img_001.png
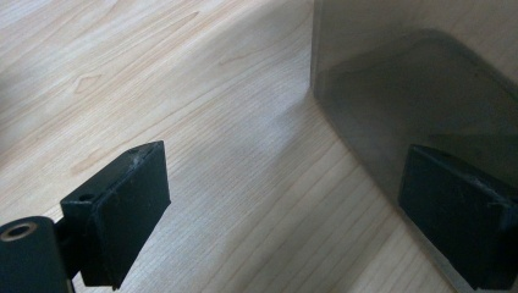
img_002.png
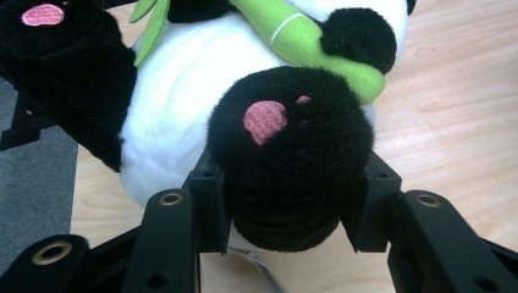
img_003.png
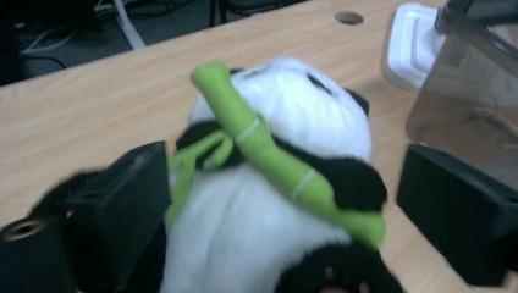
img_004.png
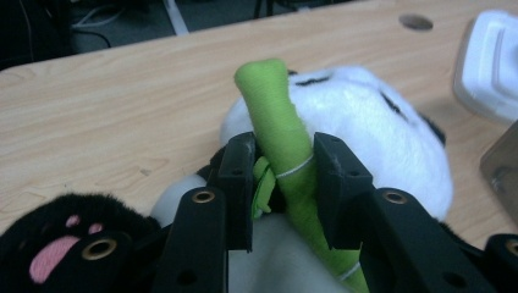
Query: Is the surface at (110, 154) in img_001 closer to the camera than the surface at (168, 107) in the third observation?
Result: yes
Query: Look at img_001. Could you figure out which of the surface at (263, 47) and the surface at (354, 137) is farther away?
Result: the surface at (263, 47)
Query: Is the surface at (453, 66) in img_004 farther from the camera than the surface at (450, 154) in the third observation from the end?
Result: yes
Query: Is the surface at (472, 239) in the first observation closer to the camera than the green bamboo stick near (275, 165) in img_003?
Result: yes
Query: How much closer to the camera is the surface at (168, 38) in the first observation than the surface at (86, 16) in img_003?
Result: 43.6 inches
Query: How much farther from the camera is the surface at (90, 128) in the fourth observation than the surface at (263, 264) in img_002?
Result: 3.8 inches
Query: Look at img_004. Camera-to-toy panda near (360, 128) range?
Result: 4.2 inches
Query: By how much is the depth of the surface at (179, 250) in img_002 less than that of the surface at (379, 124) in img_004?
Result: 2.2 inches
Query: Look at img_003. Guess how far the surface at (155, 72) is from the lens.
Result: 13.9 inches
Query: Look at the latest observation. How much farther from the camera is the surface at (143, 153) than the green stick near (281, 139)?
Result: 5.9 inches
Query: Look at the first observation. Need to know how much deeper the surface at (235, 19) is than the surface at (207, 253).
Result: 3.0 inches
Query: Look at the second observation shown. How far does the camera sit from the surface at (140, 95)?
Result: 4.9 inches
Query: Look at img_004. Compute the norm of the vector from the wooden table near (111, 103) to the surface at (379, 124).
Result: 10.6 inches
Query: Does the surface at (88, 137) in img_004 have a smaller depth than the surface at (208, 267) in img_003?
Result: no
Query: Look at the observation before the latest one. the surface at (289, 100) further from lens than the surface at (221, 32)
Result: no
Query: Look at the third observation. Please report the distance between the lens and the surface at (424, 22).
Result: 17.1 inches
